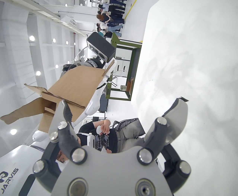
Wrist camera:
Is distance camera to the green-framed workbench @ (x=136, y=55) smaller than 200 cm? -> Yes
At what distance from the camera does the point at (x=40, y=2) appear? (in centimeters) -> Roughly 346.5 cm
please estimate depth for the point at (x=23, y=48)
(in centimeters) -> Roughly 333.2 cm
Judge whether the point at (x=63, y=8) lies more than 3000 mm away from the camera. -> Yes
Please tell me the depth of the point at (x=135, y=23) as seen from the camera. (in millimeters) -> Roughly 2453 mm
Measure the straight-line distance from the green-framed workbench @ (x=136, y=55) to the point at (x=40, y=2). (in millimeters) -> Roughly 5547 mm
